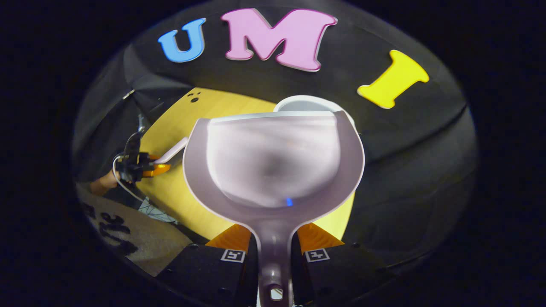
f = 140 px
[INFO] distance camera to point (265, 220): 5 in
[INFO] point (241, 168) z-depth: 7 in
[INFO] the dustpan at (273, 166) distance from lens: 7 in
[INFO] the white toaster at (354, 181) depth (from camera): white toaster not visible
